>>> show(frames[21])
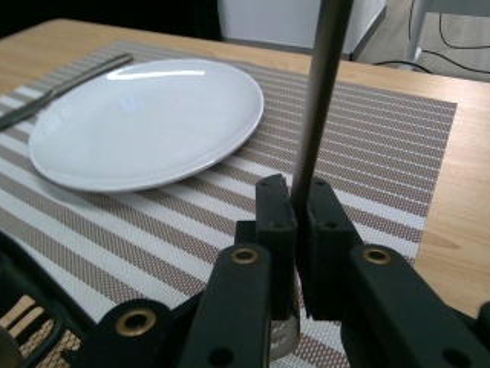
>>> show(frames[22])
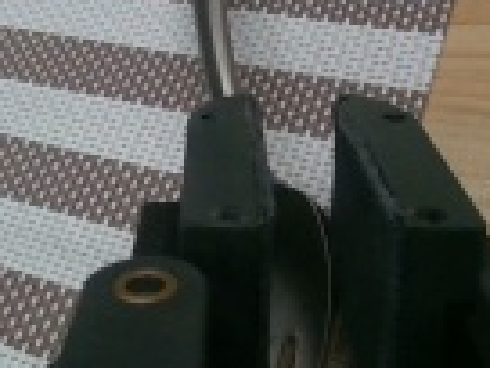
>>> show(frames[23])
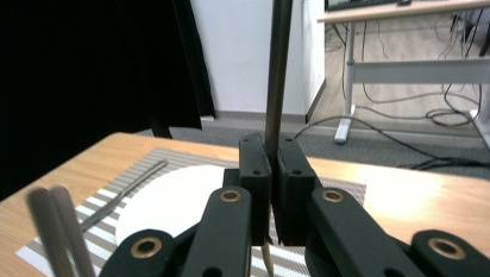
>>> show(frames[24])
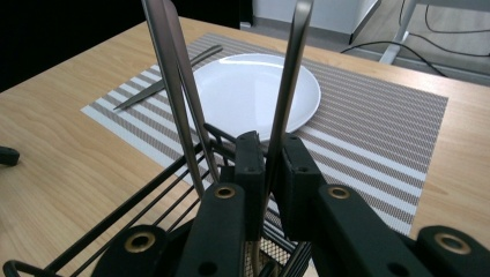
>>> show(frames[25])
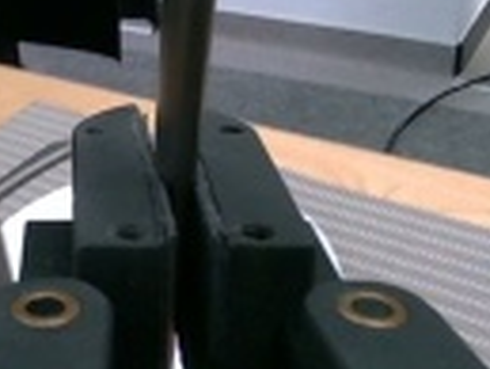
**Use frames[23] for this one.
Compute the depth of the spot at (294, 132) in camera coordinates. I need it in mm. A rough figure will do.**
1797 millimeters

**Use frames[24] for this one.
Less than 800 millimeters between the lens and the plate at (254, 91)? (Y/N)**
Y

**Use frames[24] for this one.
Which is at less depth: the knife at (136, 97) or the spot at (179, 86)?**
the spot at (179, 86)

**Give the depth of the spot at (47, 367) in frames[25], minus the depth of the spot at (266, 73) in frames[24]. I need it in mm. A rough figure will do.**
-343 millimeters

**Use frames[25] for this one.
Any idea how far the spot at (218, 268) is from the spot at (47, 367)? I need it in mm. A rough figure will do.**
21 millimeters

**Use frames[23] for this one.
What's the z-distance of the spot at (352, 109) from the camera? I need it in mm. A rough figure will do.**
1900 millimeters

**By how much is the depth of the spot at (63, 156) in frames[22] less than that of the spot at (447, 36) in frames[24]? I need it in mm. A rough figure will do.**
1488 millimeters

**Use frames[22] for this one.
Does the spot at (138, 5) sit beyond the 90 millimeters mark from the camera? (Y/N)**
Y

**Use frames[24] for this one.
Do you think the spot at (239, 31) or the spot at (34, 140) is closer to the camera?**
the spot at (34, 140)

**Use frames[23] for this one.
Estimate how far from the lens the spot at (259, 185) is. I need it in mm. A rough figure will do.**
78 millimeters

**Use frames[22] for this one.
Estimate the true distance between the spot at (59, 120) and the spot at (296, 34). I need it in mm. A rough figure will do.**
45 millimeters

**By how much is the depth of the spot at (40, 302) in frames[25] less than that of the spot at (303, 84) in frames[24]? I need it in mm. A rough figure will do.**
297 millimeters

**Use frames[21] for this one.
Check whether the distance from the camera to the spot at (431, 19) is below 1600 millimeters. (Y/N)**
N

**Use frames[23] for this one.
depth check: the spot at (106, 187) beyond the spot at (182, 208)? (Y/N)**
Y

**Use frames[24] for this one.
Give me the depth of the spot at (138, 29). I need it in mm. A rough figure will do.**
585 millimeters

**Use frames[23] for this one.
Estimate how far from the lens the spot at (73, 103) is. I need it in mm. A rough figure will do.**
1180 millimeters

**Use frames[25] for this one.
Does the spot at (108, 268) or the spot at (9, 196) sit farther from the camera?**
the spot at (9, 196)

